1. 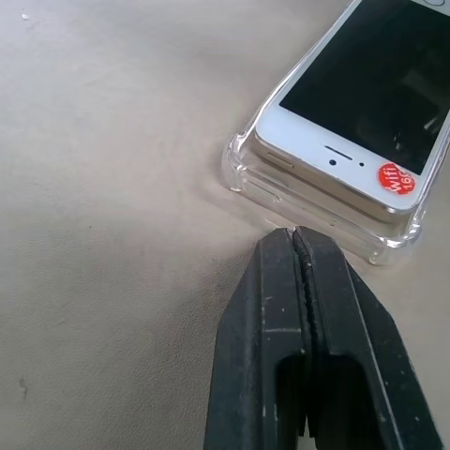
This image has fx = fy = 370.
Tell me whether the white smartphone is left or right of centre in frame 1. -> right
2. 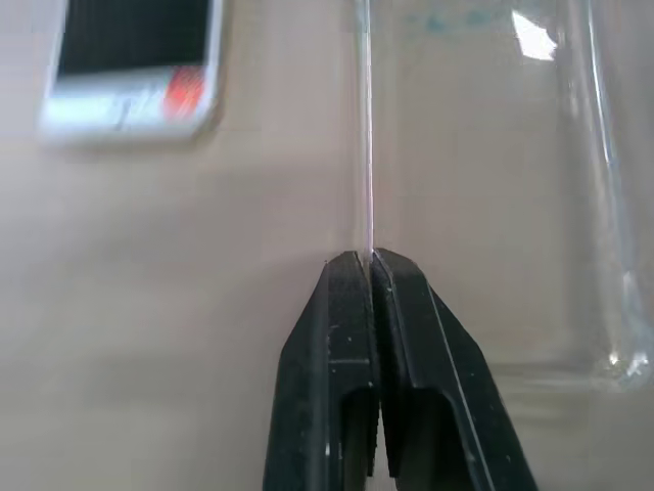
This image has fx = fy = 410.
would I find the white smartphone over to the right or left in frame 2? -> left
